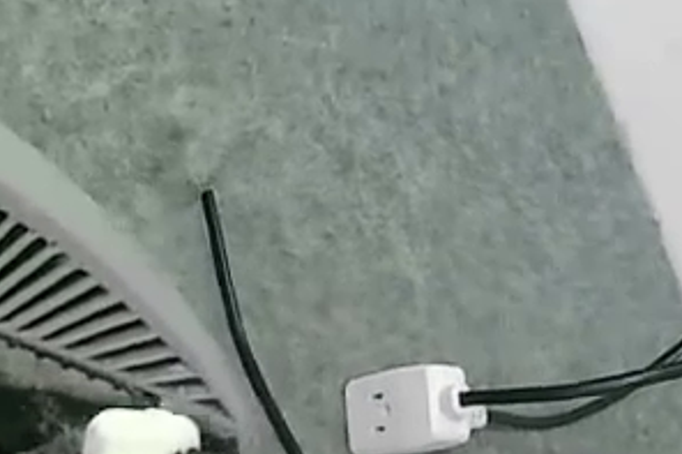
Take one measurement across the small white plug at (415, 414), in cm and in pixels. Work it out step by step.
Actual size ≈ 3.0 cm
Endpoints: (409, 368), (421, 452)
Size in pixels = sqrt((421 - 409)^2 + (452 - 368)^2) = 85 px
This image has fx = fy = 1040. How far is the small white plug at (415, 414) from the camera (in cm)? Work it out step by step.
Depth = focal length * actual size / size in pixels = 1040 * 3.0 / 85 = 36.7 cm
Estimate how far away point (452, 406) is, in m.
0.363
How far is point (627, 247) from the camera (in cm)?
50.6
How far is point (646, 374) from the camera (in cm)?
32.3
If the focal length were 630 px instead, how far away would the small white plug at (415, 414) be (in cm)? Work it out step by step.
Depth = focal length * actual size / size in pixels = 630 * 3.0 / 85 = 22.2 cm
